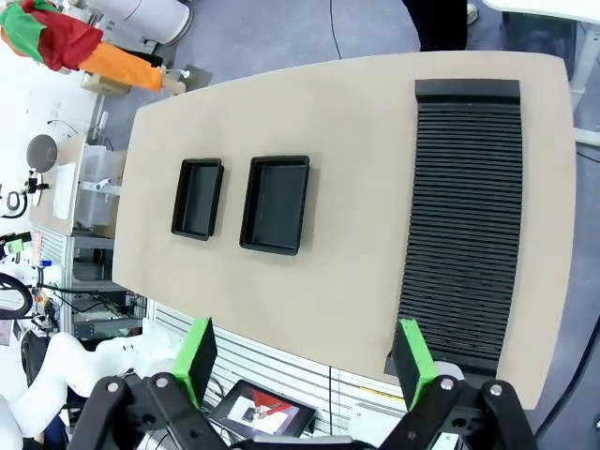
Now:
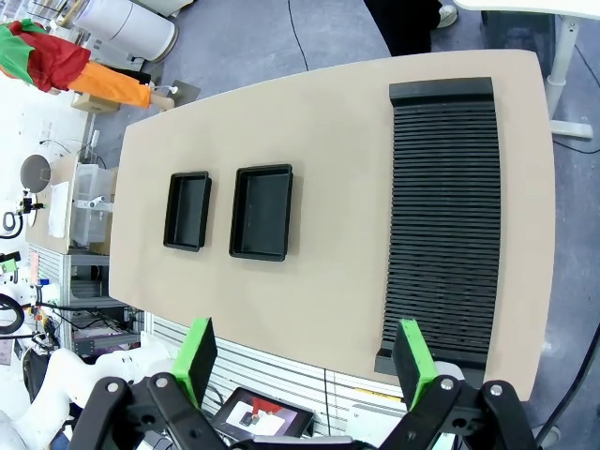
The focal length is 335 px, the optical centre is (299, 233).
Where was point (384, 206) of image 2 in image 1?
[403, 205]
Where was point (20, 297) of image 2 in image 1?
[21, 278]
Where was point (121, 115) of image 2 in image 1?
[131, 98]
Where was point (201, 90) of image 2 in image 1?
[213, 76]
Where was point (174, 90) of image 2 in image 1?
[186, 74]
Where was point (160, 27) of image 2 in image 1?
[174, 10]
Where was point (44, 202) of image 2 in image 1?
[50, 182]
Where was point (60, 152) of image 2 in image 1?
[68, 132]
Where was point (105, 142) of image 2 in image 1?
[114, 124]
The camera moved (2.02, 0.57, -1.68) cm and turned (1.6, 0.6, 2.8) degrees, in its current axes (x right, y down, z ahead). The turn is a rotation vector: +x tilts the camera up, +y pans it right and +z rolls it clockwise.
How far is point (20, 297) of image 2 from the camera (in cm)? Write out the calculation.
Same point in image 1: (21, 278)
Lens distortion: too large to triangulate
Depth ≈ 141.4 cm
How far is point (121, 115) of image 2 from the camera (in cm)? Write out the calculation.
Same point in image 1: (131, 98)
Lens distortion: too large to triangulate
Depth ≈ 274.7 cm
